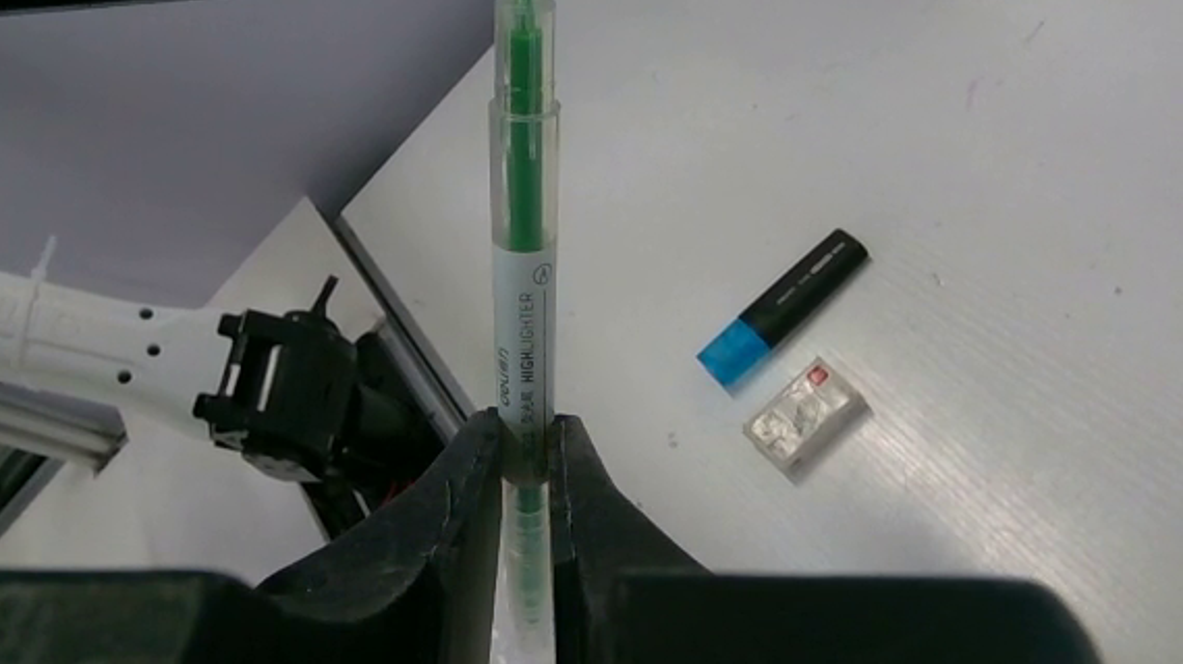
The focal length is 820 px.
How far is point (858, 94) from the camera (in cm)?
47.9
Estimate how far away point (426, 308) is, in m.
0.603
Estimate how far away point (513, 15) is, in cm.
10.6
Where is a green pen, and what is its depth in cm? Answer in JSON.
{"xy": [524, 108], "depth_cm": 11.0}
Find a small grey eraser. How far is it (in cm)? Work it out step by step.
Position in the image: (818, 403)
Endpoints: (767, 455), (844, 379)
Size in the image = √((844 - 767)² + (455 - 379)²) = 108 px
True size ≈ 5.3 cm
Depth = focal length · true size / size in the image = 820 · 5.3 / 108 = 40.2 cm
